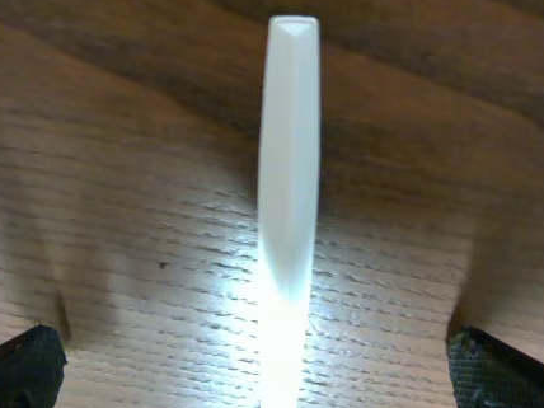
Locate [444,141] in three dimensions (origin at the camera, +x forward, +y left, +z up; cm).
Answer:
(8.0, -3.3, 1.2)

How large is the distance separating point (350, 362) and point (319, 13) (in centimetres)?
7.9

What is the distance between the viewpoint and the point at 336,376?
0.104 meters

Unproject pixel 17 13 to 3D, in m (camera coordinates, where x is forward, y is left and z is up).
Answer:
(0.068, 0.044, 0.033)

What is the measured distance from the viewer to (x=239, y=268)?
90mm

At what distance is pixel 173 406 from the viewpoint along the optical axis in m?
0.107

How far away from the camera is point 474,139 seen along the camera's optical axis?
8.0cm

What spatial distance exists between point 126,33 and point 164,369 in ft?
0.255

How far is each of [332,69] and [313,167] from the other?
18mm

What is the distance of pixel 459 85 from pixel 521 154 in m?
0.019

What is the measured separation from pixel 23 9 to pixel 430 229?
8.7 centimetres

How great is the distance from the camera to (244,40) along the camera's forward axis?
0.234 ft

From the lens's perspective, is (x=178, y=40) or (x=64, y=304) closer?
(x=178, y=40)

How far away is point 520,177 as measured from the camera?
3.28 inches

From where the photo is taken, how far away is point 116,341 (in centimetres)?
9.8

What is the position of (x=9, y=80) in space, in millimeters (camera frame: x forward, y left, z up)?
(73, 48, 23)

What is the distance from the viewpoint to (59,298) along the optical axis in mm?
92

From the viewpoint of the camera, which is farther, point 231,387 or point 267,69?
point 231,387

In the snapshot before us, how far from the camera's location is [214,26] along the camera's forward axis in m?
0.070

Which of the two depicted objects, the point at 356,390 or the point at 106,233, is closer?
the point at 106,233
